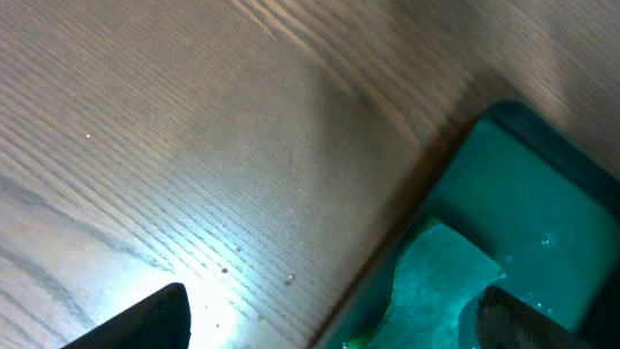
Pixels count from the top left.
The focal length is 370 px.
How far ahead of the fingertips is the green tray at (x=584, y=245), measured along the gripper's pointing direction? 17.6 cm.
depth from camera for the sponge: 26.0 cm.
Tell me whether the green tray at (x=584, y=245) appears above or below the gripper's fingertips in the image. Above.
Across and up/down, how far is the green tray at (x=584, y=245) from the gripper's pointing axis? Right by 20.7 cm, then down by 11.4 cm.
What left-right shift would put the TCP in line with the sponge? Right by 8.0 cm.
